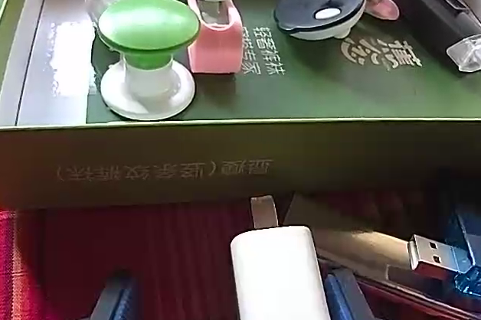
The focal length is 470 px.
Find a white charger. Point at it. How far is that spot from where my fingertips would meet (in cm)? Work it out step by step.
Where the fingertips would meet: pixel (228, 283), depth ≈ 13.1 cm
White charger: pixel (284, 315), depth ≈ 9.8 cm
Ahead = object depth - fingertip depth = 9.8 - 13.1 = -3.3 cm
Right of the fingertips ≈ 1.2 cm
Down from the fingertips ≈ -0.1 cm
Distance = √(ahead² + right² + down²) = √((-3.3)² + 1.2² + (-0.1)²) = 3.5 cm
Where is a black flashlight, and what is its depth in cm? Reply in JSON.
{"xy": [441, 16], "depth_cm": 20.0}
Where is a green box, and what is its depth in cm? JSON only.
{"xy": [154, 169], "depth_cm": 12.7}
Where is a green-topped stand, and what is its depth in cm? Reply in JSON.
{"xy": [146, 39], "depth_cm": 13.9}
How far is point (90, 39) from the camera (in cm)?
18.4
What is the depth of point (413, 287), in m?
0.127
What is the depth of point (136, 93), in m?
0.158
